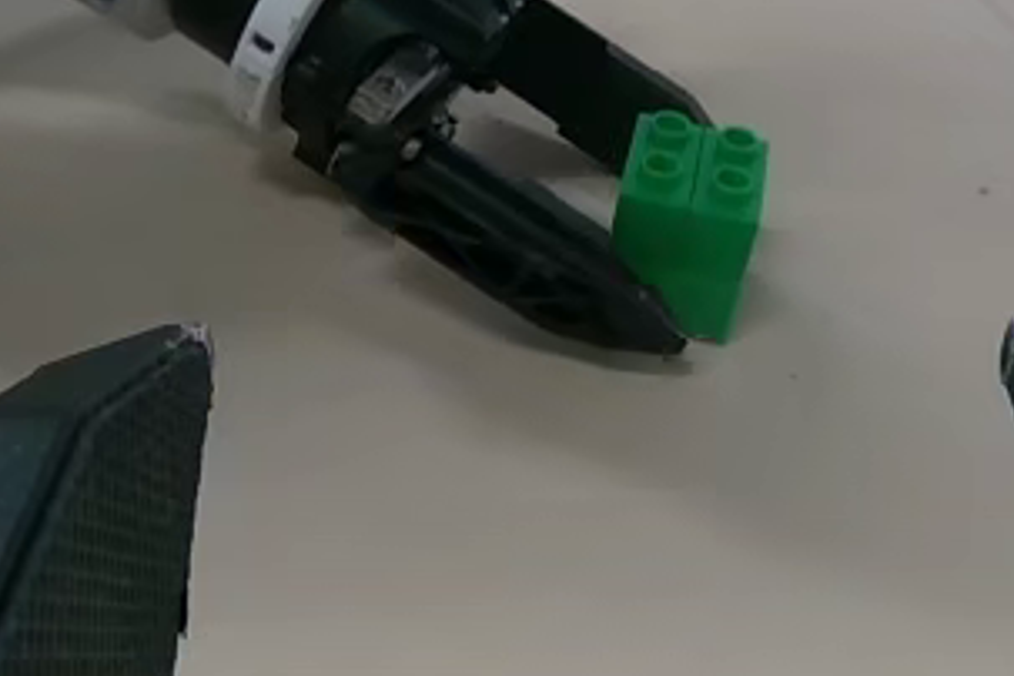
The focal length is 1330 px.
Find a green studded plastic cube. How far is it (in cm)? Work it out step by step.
Location: (691, 182)
Edge pixels: (666, 298), (708, 129)
Apparent size = √((708 − 666)² + (298 − 129)²) = 174 px
Actual size ≈ 3.7 cm
Depth = focal length × actual size ÷ apparent size = 1330 × 3.7 ÷ 174 = 28.3 cm
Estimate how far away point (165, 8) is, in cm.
30.1
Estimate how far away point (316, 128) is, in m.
0.288
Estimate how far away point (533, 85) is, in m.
0.322
